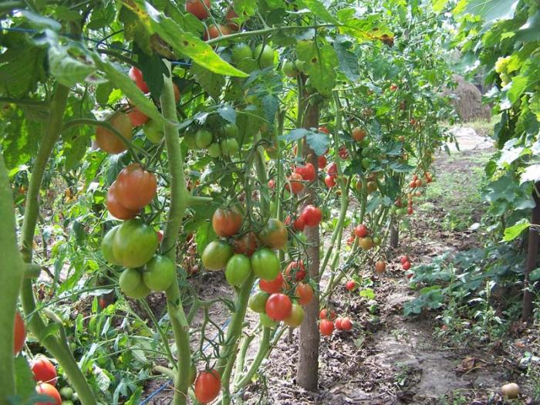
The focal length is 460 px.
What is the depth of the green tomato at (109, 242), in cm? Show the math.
Endpoints: (116, 225), (114, 265)
Physical size ~ 6.4 cm
Apparent size = sqrt((116 - 114)**2 + (265 - 225)**2) = 40 px
Depth = focal length * physical size / apparent size = 460 * 6.4 / 40 = 73.6 cm
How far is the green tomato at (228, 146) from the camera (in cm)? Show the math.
Endpoints: (220, 146), (238, 146)
Physical size ~ 4.1 cm
Apparent size = 238 - 220 = 18 px
Depth = focal length * physical size / apparent size = 460 * 4.1 / 18 = 104.8 cm
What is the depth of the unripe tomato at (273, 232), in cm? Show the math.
Endpoints: (273, 218), (273, 249)
Physical size ~ 6.4 cm
Apparent size = 249 - 218 = 31 px
Depth = focal length * physical size / apparent size = 460 * 6.4 / 31 = 95.0 cm
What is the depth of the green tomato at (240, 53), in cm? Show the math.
Endpoints: (231, 52), (252, 52)
Physical size ~ 4.5 cm
Apparent size = 252 - 231 = 21 px
Depth = focal length * physical size / apparent size = 460 * 4.5 / 21 = 98.6 cm
